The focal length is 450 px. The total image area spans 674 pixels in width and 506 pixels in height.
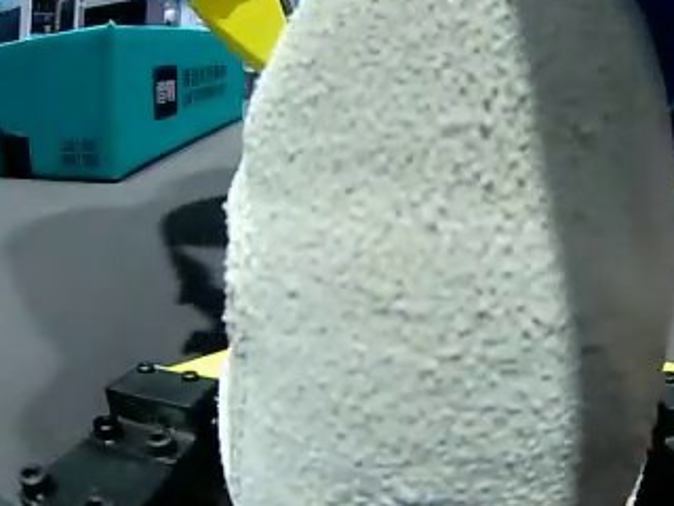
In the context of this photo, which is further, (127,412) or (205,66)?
(205,66)

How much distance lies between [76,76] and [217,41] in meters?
0.26

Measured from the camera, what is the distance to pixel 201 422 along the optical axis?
0.07m

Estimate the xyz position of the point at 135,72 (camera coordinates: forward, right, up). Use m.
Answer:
(0.378, -0.205, 0.160)

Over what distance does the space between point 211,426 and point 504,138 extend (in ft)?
0.23

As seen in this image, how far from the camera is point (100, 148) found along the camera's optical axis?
1.207 ft

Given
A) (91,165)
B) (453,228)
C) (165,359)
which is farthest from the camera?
(91,165)

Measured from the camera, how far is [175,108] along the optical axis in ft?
1.55

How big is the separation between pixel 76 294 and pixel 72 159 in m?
0.23

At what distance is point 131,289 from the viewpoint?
217mm

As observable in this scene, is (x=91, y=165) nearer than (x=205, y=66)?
Yes

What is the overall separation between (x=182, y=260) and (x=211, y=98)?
0.39m

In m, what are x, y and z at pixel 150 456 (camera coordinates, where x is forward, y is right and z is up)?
(0.062, -0.032, -0.033)

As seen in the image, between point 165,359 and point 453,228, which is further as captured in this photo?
point 165,359

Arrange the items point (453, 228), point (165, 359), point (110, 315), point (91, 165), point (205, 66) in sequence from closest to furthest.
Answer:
point (453, 228) < point (165, 359) < point (110, 315) < point (91, 165) < point (205, 66)

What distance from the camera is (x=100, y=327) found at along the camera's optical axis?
0.607ft

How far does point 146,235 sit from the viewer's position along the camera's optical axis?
0.921 ft

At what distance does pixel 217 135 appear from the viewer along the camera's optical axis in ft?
1.87

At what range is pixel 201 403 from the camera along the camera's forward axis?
0.07m

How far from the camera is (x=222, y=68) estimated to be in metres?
0.58

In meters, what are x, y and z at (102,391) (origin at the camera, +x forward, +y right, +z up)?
(0.149, -0.092, -0.054)

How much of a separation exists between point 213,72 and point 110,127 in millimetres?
241

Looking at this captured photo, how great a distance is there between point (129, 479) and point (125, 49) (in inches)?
15.73
